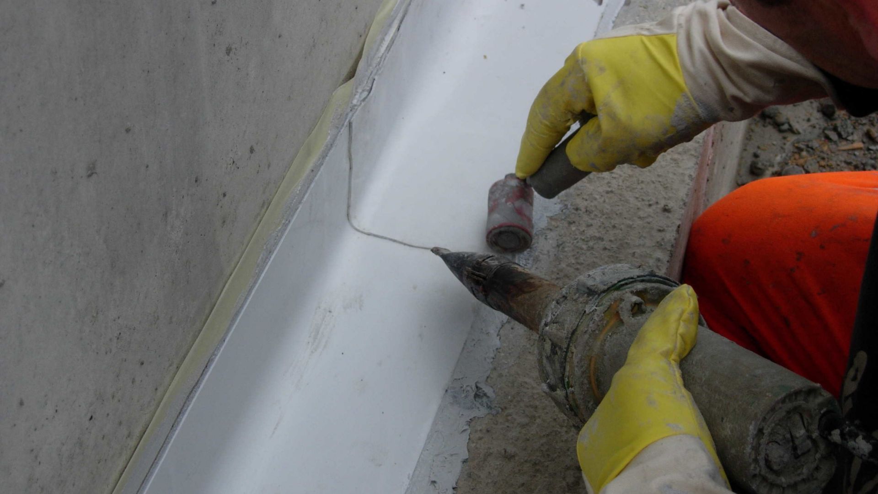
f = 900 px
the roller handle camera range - 33.5 inches
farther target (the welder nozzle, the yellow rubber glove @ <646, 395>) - the welder nozzle
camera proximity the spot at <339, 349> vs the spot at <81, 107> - the spot at <81, 107>
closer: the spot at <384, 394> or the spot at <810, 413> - the spot at <810, 413>
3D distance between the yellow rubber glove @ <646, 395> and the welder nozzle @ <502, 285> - 8.9 inches
